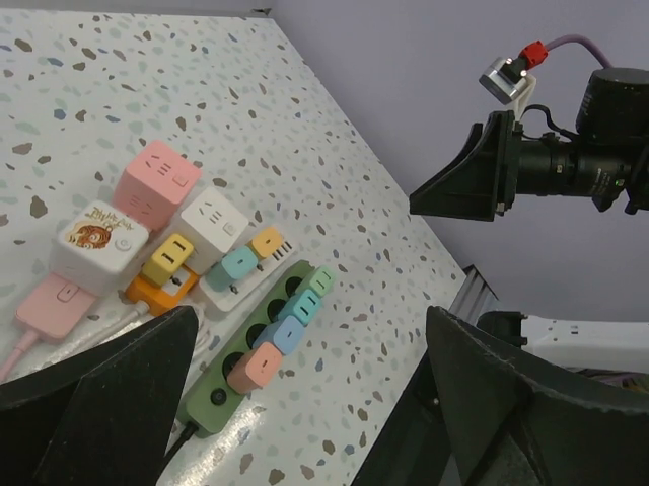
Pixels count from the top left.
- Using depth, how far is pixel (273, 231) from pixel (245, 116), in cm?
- 27.3 centimetres
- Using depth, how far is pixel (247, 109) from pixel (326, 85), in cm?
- 28.8 centimetres
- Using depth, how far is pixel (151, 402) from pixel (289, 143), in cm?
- 62.2 centimetres
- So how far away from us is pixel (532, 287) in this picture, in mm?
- 841 millimetres
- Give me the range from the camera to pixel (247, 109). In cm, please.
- 66.0 centimetres
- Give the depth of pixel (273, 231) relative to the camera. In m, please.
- 0.470 metres
